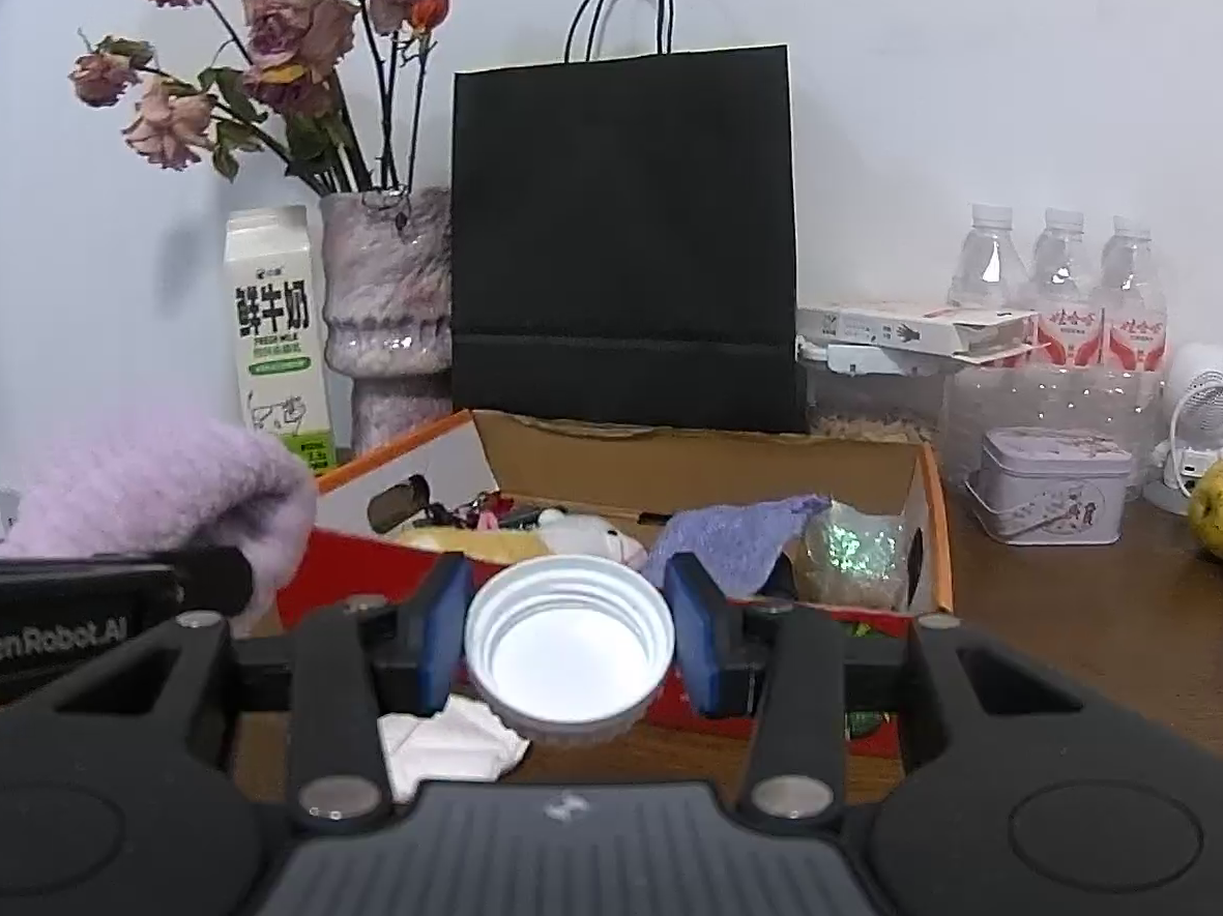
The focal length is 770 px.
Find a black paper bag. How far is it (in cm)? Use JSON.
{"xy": [620, 196], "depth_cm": 51.6}
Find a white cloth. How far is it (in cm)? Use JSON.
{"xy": [465, 743], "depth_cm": 28.3}
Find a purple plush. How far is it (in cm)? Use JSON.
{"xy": [149, 485], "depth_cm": 17.0}
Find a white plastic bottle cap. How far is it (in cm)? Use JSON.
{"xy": [569, 640], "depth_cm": 13.1}
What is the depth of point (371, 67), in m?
0.662
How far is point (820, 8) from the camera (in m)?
0.541
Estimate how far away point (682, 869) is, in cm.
4.8
